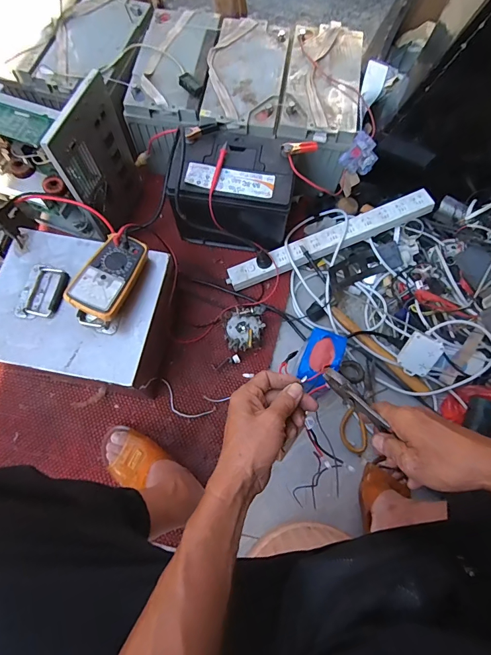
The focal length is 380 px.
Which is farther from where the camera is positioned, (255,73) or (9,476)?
(255,73)

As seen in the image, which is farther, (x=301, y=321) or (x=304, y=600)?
(x=301, y=321)

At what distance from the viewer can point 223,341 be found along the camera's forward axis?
2.793 ft

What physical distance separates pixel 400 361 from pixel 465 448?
1.571 ft

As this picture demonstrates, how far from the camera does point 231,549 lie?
357 mm

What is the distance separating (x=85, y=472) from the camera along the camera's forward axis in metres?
0.76

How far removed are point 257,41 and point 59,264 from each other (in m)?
0.68

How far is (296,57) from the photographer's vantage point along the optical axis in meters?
0.85

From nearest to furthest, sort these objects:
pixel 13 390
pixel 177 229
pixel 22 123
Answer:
pixel 22 123 → pixel 13 390 → pixel 177 229

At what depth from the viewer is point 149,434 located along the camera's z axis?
0.79 m

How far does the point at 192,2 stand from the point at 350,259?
3.446 ft

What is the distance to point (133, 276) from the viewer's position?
684 millimetres

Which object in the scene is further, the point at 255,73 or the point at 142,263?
the point at 255,73

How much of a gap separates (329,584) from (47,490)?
12.16 inches

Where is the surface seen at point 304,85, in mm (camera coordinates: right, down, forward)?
(128, -532, 824)

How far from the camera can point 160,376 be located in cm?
81.7

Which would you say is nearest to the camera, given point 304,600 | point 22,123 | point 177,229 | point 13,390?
point 304,600

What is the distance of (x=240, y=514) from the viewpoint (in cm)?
37.6

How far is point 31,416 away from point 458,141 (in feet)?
3.99

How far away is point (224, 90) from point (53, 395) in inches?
29.83

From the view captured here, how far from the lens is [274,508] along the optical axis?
761 mm

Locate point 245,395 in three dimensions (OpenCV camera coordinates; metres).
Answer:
(0.000, 0.078, 0.429)

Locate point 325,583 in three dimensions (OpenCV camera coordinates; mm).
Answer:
(83, 262, 386)
